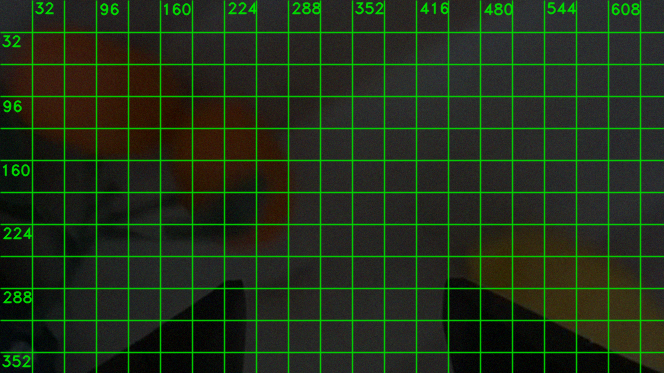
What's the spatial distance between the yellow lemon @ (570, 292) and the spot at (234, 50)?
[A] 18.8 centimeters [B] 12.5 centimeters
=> B
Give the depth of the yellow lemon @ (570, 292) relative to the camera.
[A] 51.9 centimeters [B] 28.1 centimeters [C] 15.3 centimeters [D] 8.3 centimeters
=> C
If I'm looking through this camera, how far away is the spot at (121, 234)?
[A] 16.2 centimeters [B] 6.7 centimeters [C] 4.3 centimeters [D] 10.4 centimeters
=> A
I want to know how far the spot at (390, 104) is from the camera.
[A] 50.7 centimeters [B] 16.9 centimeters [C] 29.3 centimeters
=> B
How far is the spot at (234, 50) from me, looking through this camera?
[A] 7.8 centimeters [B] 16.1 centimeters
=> B
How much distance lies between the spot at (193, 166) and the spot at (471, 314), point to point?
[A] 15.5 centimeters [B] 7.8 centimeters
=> B
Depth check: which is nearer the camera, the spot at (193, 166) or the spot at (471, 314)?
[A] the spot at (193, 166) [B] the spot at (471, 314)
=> B
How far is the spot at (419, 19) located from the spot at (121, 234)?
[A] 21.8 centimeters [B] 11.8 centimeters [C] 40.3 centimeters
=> B
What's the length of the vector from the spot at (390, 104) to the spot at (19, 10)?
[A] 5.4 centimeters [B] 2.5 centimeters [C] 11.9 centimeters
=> C
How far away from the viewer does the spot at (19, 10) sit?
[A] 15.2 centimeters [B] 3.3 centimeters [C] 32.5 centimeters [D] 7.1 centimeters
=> A
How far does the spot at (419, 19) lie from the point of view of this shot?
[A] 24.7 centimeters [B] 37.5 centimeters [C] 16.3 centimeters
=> C
